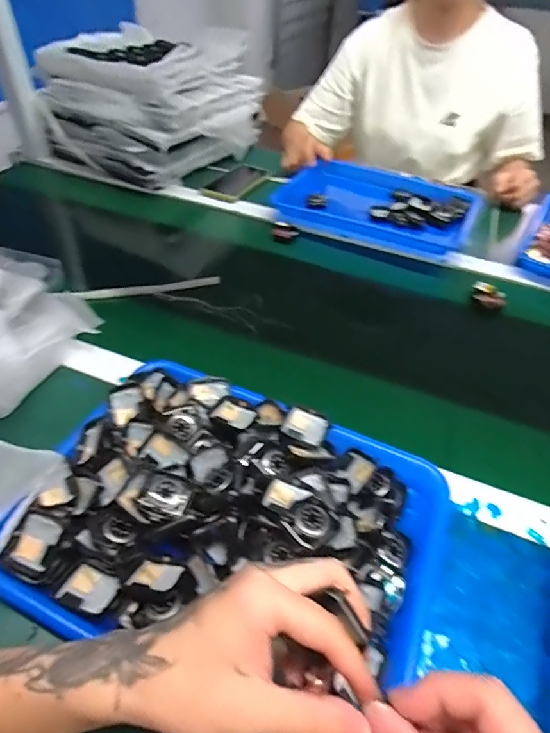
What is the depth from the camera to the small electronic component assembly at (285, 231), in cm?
76.1
